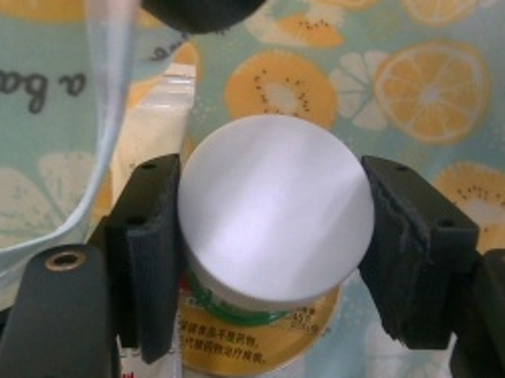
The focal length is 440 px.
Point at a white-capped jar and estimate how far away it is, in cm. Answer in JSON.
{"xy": [273, 205], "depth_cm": 8.1}
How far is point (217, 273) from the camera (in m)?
0.08
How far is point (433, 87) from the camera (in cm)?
19.2
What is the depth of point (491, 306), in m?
0.07
